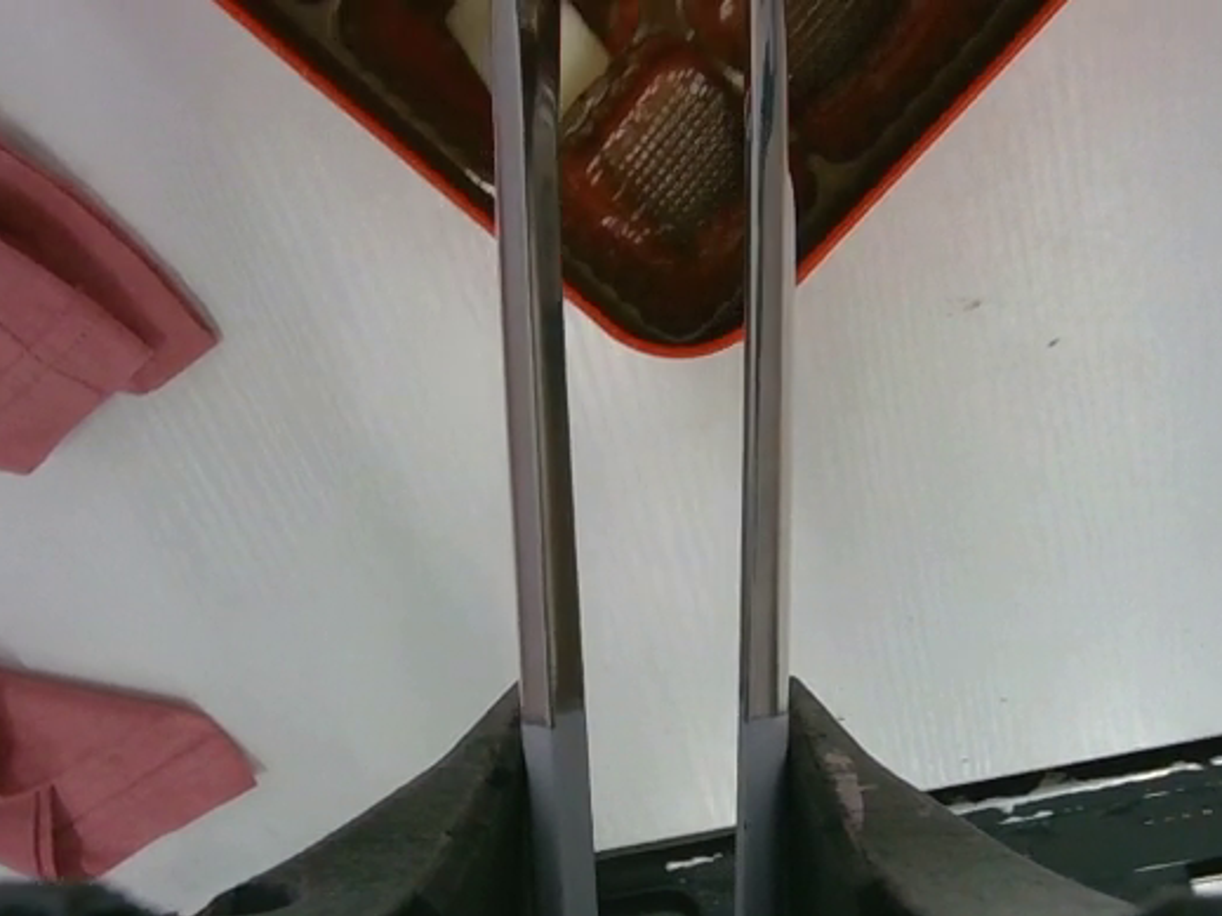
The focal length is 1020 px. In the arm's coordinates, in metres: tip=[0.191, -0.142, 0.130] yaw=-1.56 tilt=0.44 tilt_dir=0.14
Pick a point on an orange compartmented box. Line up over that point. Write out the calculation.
Orange compartmented box: at (895, 60)
Going straight down, the gripper lands at: (690, 431)
Offset right in the image: about 0.039 m
Offset up in the image: about 0.085 m
Image right, in the arm's axes = (cos(yaw), sin(yaw)) = (cos(-1.56), sin(-1.56)) = (0.011, -1.000)
Image up, in the arm's axes = (-sin(yaw), cos(yaw)) = (1.000, 0.011)
Move = offset right * image right + offset up * image up = 0.039 * (0.011, -1.000) + 0.085 * (1.000, 0.011) = (0.085, -0.038) m
New position = tip + move = (0.191, -0.142) + (0.085, -0.038) = (0.276, -0.180) m
Length of the move = sqrt(0.085^2 + (-0.038)^2) = 0.093 m
Lined up before the move (within 0.02 m)? 0.093 >= 0.02, so no
